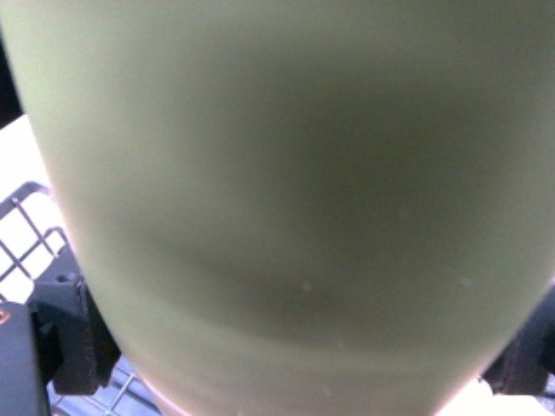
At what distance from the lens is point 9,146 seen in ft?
1.26

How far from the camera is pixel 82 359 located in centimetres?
7.2

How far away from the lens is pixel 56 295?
67 millimetres

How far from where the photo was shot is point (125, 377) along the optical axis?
0.683 feet

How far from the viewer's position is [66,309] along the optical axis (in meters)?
0.07

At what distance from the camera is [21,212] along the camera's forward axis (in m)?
0.21

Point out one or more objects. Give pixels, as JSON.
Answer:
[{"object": "green bottle", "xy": [318, 193]}]

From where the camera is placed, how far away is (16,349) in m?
0.06

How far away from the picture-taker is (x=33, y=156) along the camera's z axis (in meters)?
0.38

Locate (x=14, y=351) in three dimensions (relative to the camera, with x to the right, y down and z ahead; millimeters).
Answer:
(-41, 23, 56)
